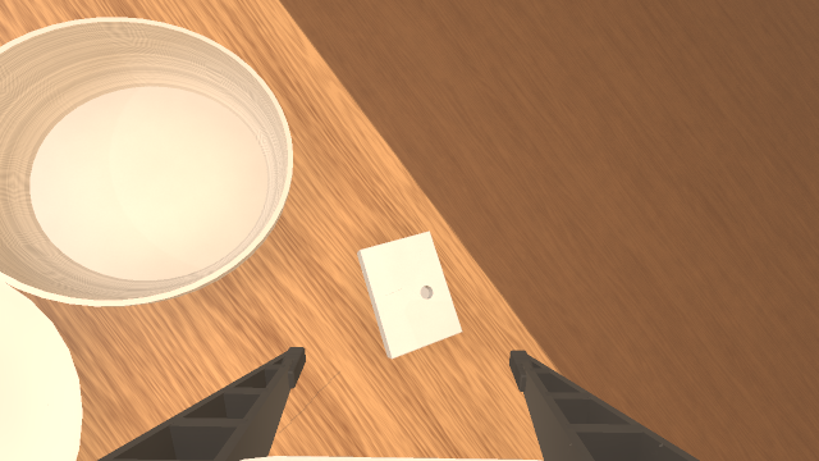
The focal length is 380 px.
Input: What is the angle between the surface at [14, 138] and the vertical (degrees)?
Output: 29
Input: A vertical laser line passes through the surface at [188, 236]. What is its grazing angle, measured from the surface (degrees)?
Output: 90
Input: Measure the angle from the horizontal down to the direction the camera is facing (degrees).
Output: 68
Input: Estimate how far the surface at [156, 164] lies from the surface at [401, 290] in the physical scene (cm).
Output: 15
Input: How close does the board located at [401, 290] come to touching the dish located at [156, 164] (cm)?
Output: 5
